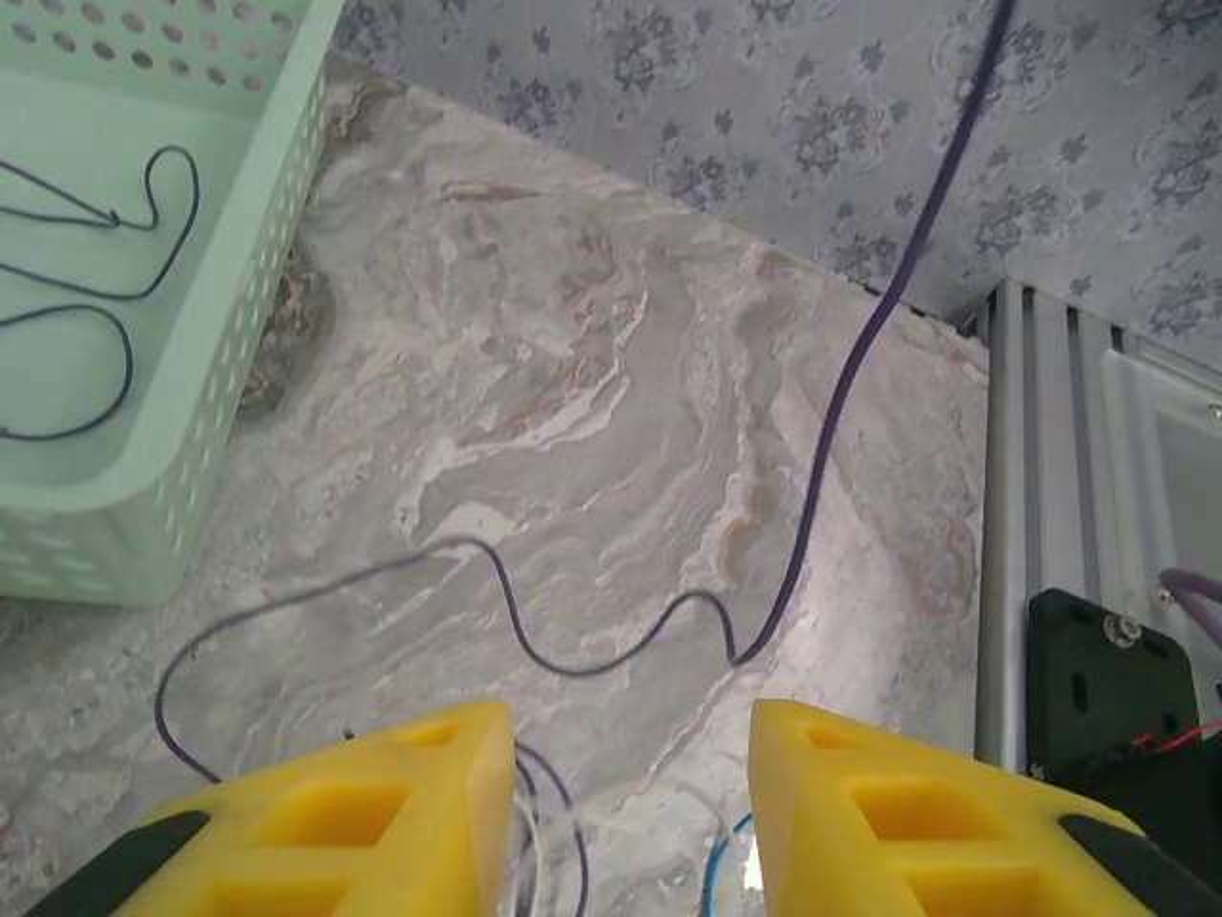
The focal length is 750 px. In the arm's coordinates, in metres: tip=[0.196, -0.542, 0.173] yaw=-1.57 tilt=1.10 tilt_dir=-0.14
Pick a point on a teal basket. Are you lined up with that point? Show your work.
Teal basket: pixel (107, 81)
Spot straight below the gripper: (495, 886)
Offset right in the picture ≈ -0.204 m
Offset up in the picture ≈ 0.295 m
Picture right, in the arm's axes = (cos(yaw), sin(yaw)) = (cos(-1.57), sin(-1.57)) = (0.001, -1.000)
Picture up, in the arm's axes = (-sin(yaw), cos(yaw)) = (1.000, 0.001)
Move = offset right × picture right + offset up × picture up = -0.204 × (0.001, -1.000) + 0.295 × (1.000, 0.001) = (0.295, 0.204) m
New position = tip + move = (0.196, -0.542) + (0.295, 0.204) = (0.491, -0.338) m
Length of the move = √(0.295² + 0.204²) = 0.359 m
Lined up (within 0.02 m)? 0.359 ≥ 0.02, so no
